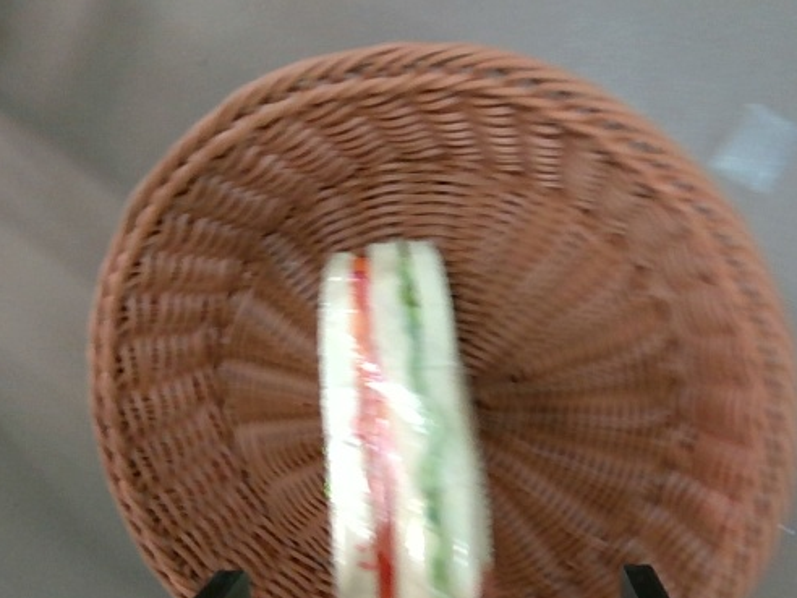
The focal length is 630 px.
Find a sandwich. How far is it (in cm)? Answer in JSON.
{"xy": [396, 449], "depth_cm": 21.4}
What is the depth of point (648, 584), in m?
0.134
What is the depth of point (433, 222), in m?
0.281
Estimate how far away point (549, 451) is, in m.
0.301
